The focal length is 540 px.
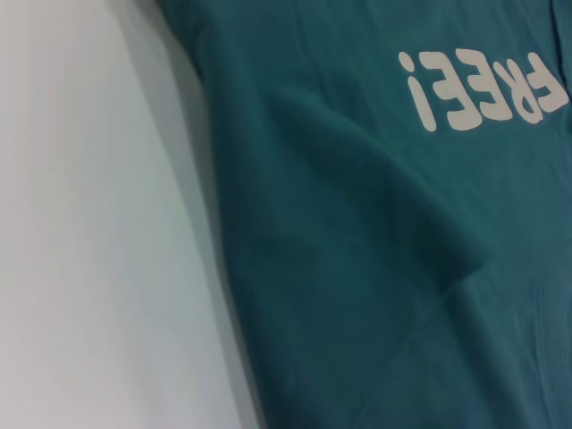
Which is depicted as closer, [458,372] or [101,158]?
[101,158]

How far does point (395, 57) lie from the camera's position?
1.031 ft

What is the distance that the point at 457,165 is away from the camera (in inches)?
12.06

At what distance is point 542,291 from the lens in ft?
0.99

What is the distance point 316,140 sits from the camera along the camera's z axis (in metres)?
0.23

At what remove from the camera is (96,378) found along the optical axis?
16.6 centimetres

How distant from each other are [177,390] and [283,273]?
0.188ft

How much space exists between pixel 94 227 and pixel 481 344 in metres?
0.18

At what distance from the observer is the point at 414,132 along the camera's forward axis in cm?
29.6

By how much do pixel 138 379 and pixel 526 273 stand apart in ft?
0.73

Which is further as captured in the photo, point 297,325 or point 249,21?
point 249,21

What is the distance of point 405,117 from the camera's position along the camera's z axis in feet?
0.97

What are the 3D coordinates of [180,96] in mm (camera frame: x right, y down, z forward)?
(-41, -50, 223)

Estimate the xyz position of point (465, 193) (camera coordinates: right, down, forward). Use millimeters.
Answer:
(101, -13, 300)

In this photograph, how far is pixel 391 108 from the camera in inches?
11.49

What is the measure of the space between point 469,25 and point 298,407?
29.9 cm

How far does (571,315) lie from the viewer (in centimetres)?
31.0

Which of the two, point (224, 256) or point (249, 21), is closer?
point (224, 256)

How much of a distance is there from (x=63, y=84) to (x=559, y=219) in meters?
0.29

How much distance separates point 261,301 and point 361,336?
0.04 meters

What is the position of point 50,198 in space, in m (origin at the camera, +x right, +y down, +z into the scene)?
(-0.075, -0.006, 0.179)
